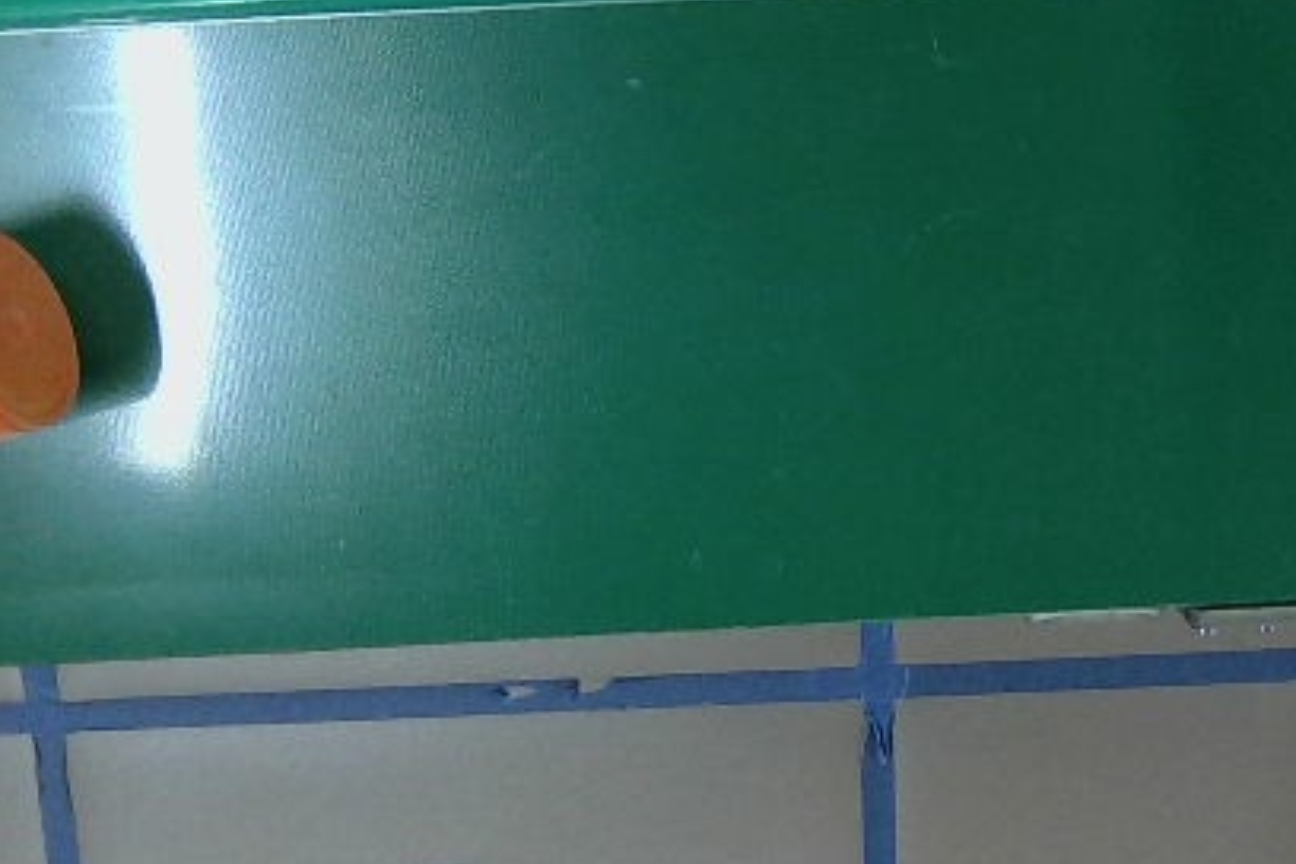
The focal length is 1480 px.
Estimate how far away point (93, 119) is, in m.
0.339
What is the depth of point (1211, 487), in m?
0.351
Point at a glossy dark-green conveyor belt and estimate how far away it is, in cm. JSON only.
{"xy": [1018, 297], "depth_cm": 34.4}
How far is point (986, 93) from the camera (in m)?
0.337
